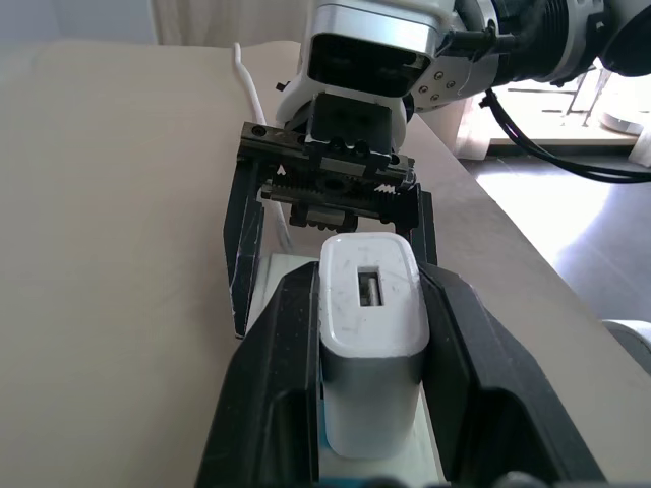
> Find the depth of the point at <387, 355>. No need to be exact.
0.08 m
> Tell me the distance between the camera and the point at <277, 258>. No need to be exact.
0.16 m
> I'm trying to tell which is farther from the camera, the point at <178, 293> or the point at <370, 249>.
The point at <178, 293>
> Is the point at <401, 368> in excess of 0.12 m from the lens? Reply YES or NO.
NO
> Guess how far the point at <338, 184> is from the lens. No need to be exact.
0.17 m
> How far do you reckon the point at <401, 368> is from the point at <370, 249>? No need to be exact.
0.03 m
